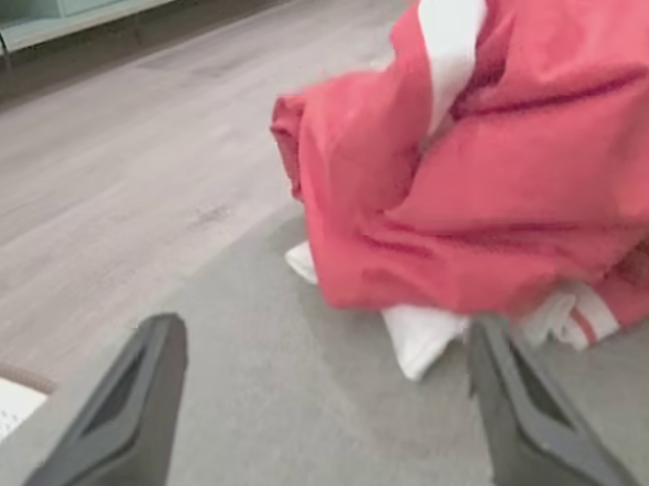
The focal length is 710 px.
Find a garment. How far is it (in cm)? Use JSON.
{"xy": [520, 169], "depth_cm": 21.5}
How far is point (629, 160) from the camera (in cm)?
21.1
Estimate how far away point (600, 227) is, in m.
0.222
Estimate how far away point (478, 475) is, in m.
0.219
